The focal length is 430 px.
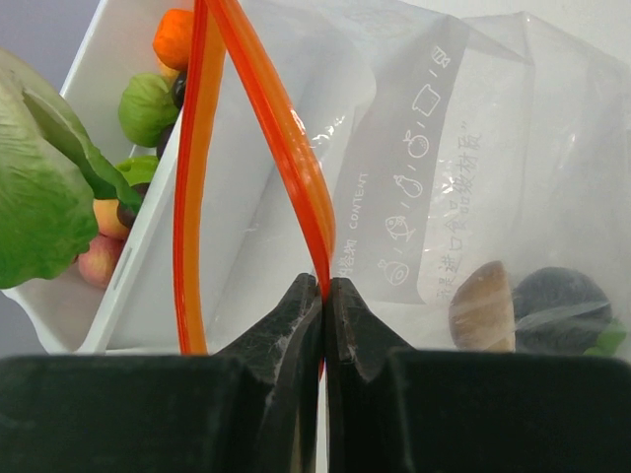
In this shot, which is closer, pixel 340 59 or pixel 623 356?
pixel 623 356

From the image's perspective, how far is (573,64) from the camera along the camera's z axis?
0.333 metres

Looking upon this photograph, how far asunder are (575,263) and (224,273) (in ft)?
1.118

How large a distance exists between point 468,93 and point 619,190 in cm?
15.0

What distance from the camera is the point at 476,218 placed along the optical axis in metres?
0.351

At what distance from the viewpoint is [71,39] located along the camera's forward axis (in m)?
0.641

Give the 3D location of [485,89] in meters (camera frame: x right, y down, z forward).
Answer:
(0.152, -0.131, 0.370)

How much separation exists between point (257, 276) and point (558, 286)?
298 mm

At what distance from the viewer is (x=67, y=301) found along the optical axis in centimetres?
50.2

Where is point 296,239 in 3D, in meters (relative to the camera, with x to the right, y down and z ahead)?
(-0.020, 0.004, 0.457)

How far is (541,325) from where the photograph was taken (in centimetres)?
29.0

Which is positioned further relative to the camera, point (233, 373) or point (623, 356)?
point (623, 356)

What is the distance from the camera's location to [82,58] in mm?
550

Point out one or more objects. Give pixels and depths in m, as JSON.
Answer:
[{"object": "red-orange zipper", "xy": [296, 168], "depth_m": 0.123}, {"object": "dark plum", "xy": [561, 308], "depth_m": 0.288}]

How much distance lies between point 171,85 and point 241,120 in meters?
0.213

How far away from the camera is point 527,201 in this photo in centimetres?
32.9

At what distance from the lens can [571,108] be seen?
1.070ft
